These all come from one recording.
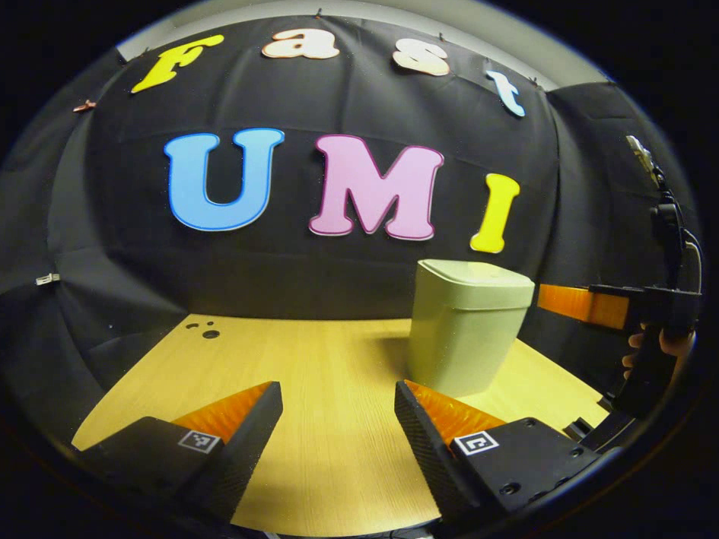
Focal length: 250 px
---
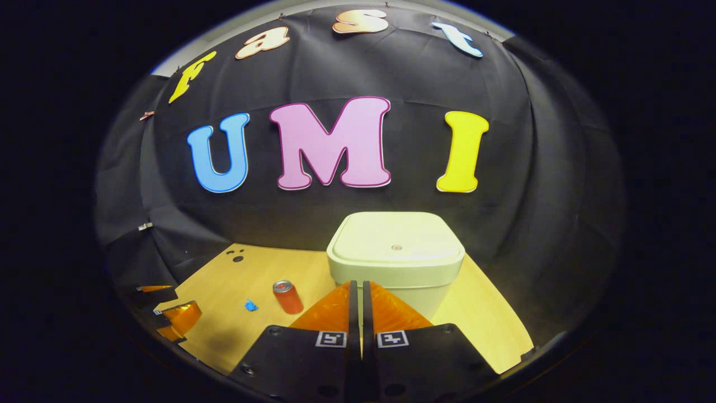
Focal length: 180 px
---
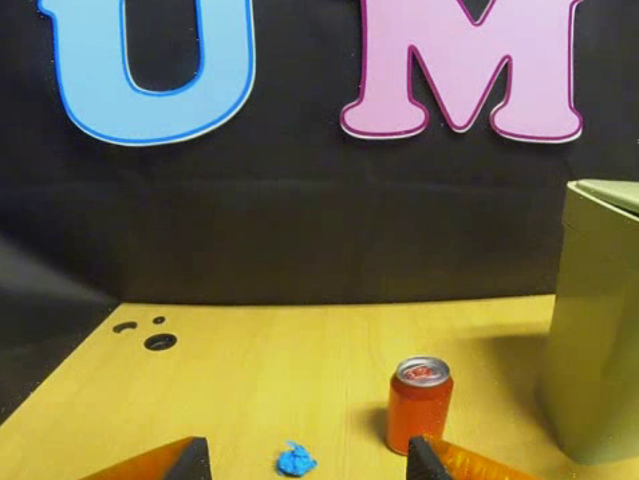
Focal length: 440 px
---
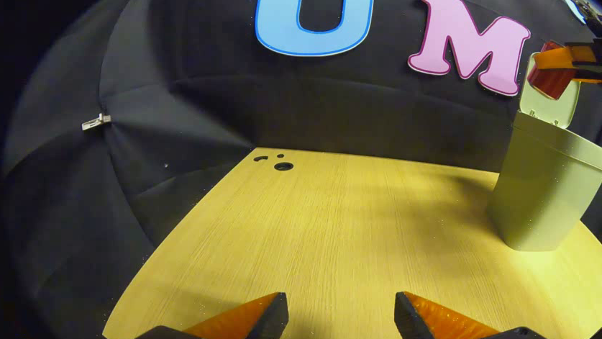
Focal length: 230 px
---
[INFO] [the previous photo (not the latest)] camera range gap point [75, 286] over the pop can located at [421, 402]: 31 centimetres.
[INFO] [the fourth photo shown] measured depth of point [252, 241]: 37 centimetres.
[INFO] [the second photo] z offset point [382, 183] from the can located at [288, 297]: 17 centimetres.
